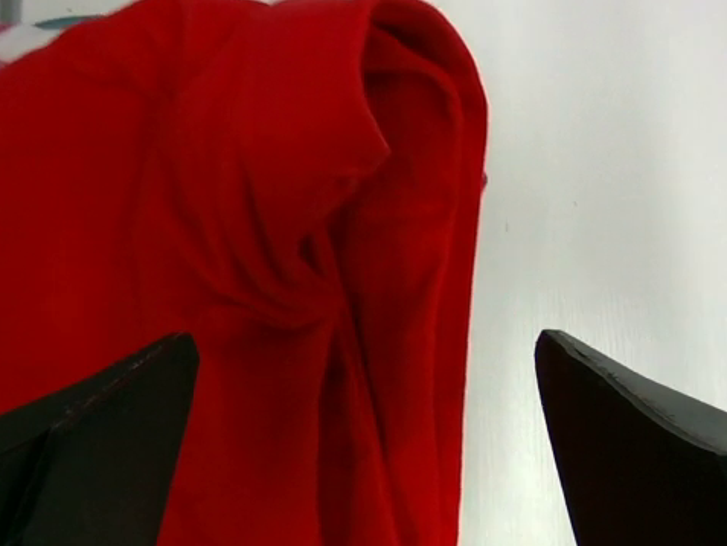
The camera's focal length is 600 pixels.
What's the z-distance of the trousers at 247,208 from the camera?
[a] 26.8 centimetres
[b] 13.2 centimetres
b
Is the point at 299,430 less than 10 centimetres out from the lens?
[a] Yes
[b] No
b
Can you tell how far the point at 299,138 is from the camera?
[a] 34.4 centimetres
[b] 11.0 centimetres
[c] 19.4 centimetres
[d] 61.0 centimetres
b
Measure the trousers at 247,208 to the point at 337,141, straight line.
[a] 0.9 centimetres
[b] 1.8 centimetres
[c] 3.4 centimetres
c
